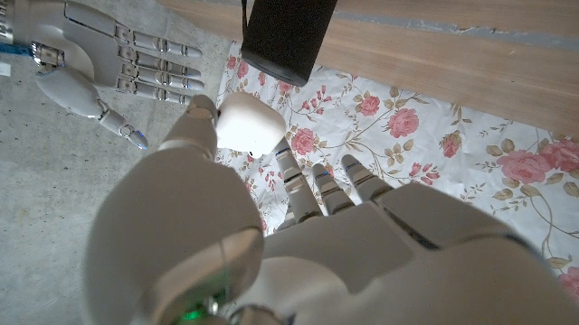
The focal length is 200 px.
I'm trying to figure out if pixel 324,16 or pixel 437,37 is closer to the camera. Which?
Pixel 324,16.
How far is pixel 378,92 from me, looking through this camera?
49.1 centimetres.
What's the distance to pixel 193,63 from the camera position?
85.3 centimetres.
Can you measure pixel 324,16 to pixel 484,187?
42.2 centimetres.
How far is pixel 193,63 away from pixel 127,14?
23.7 centimetres.
